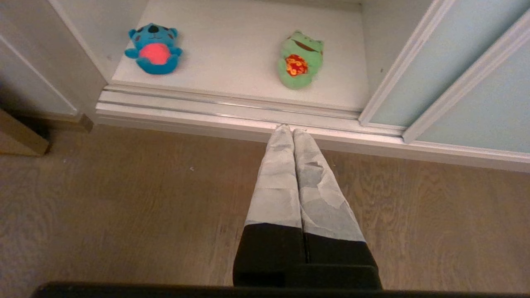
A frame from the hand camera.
Which side of the image would the soft green plush frog at (x=302, y=50) move toward on its way to the teal-blue bear at (x=155, y=53), the left or the right?
Answer: left
From what you can see, is the soft green plush frog at (x=302, y=50) too wide to fit between fingers opened to 6 cm? Write 1 for yes and 0 for no.
Answer: 1
Does the teal-blue bear at (x=155, y=53) have a width larger than 9.1 cm? Write 1 for yes and 0 for no.
Answer: 1
